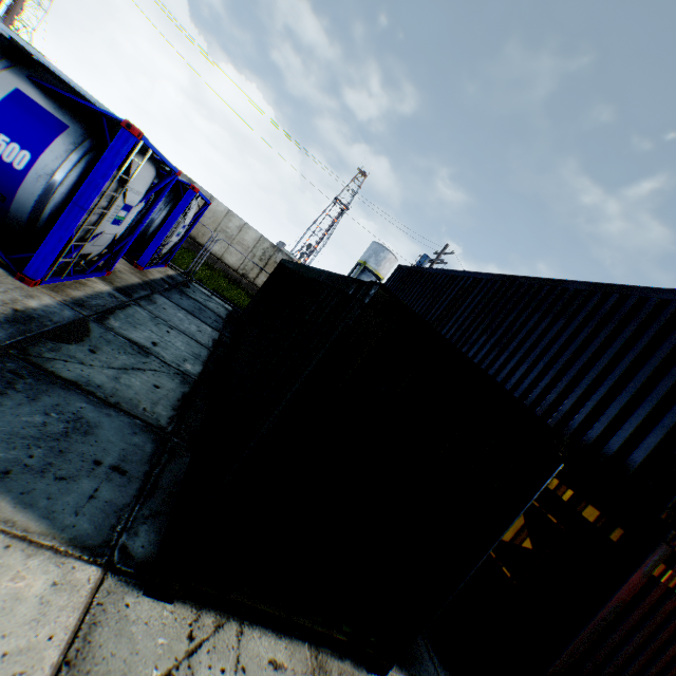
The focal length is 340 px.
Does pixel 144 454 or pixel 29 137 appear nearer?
pixel 144 454

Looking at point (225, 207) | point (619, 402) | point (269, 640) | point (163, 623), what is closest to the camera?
point (163, 623)

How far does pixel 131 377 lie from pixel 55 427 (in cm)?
169

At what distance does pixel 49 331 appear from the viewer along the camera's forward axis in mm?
4695

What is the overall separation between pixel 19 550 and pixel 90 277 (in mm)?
6413

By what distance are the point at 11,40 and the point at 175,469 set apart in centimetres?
649

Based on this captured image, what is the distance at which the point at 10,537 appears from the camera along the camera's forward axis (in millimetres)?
2375

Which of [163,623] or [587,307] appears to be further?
[587,307]

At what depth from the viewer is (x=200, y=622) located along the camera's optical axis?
2721mm

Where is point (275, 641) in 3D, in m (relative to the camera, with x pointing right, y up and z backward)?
(-0.56, -2.69, -3.00)

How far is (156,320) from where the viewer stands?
766 centimetres

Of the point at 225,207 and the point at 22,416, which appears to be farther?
the point at 225,207

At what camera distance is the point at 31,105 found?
4.98 metres

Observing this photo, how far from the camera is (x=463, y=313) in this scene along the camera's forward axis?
9.11 metres

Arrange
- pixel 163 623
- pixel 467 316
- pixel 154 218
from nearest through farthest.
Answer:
1. pixel 163 623
2. pixel 467 316
3. pixel 154 218

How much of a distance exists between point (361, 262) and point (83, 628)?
41871mm

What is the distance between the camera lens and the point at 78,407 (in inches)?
151

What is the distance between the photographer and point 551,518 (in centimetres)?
452

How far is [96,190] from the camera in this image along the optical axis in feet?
17.2

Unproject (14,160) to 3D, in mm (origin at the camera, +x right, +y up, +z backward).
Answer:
(-4759, 2616, -4969)

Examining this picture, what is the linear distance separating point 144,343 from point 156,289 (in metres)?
4.03

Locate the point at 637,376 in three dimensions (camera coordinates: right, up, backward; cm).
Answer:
(424, -55, -479)

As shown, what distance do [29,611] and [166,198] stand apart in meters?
10.4
